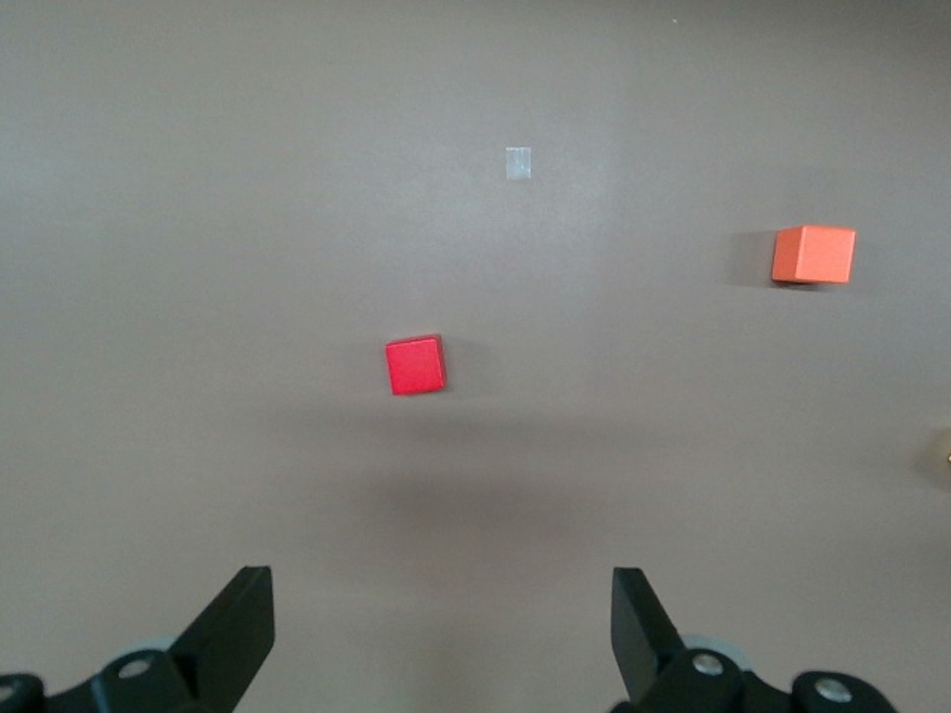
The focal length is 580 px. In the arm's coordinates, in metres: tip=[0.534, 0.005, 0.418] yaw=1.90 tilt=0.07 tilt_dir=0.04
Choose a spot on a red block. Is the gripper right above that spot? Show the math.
Red block: at (413, 364)
Spot straight below the gripper: (478, 358)
Error right in the image ≈ -0.059 m
Error up in the image ≈ 0.002 m
Image right, in the arm's axes = (cos(yaw), sin(yaw)) = (cos(1.90), sin(1.90)) = (-0.323, 0.946)
Image up, in the arm's axes = (-sin(yaw), cos(yaw)) = (-0.946, -0.323)
Move = error right * image right + error up * image up = -0.059 * (-0.323, 0.946) + 0.002 * (-0.946, -0.323) = (0.017, -0.056) m
New position = tip + move = (0.534, 0.005) + (0.017, -0.056) = (0.551, -0.051) m
Length of the move = sqrt(0.017^2 + (-0.056)^2) = 0.059 m
Lined up (within 0.02 m)? 0.059 >= 0.02, so no
